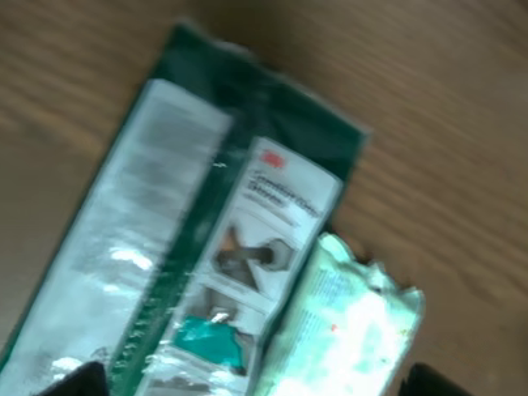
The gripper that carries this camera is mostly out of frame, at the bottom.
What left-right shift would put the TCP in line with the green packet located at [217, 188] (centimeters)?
1.9 centimeters left, more or less.
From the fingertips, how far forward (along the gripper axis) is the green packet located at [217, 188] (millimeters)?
I'd say 160 millimeters.
